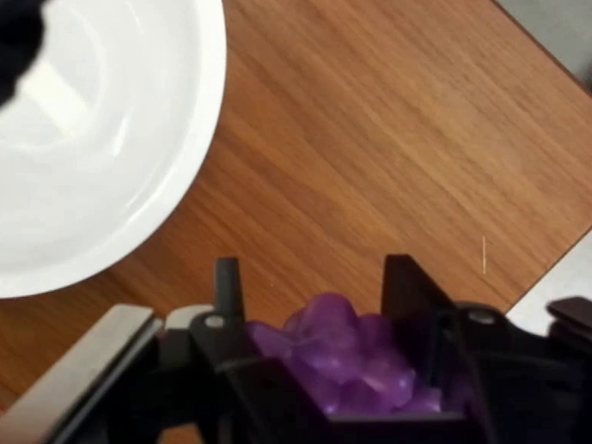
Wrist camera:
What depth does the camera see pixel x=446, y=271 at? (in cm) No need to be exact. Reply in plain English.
About 33 cm.
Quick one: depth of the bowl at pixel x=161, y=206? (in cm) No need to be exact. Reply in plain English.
Approximately 25 cm.
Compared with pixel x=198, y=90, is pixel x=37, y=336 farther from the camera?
yes
